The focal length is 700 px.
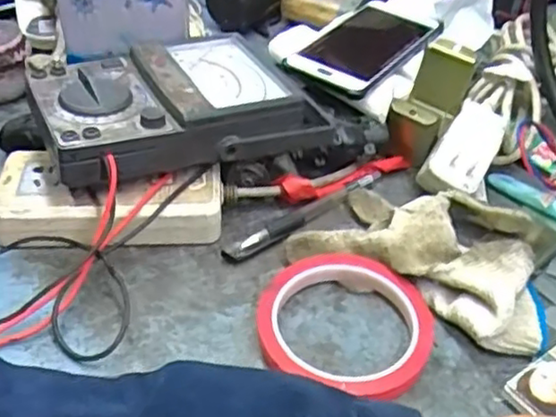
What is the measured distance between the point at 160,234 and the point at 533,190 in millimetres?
261

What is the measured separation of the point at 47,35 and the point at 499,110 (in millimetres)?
409

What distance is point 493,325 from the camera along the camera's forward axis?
386 millimetres

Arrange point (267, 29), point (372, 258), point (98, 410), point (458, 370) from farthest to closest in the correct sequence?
point (267, 29), point (372, 258), point (458, 370), point (98, 410)

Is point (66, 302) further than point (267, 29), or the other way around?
point (267, 29)

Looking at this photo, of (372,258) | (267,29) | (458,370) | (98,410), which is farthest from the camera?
(267,29)

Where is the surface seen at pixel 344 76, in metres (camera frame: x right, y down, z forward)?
(0.054, -0.108, 0.574)

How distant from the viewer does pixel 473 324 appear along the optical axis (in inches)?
15.52

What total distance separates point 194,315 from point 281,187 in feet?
0.38

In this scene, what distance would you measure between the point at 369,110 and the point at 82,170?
0.25 metres

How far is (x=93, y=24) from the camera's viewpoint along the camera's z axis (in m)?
0.54

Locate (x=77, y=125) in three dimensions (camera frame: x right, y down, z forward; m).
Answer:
(-0.123, -0.051, 0.420)

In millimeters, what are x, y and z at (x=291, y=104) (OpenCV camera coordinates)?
(9, -69, 461)

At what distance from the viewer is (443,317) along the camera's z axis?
0.42 metres

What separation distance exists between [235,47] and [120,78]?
0.333ft

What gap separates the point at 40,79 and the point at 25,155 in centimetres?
5.4

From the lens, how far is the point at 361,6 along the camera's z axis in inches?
25.81

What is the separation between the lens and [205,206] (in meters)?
0.45

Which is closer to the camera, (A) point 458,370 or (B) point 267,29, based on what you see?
(A) point 458,370

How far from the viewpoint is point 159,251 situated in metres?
0.46

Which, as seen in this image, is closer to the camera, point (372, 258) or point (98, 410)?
point (98, 410)

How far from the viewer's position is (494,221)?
18.29 inches

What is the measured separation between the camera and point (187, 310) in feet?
1.38
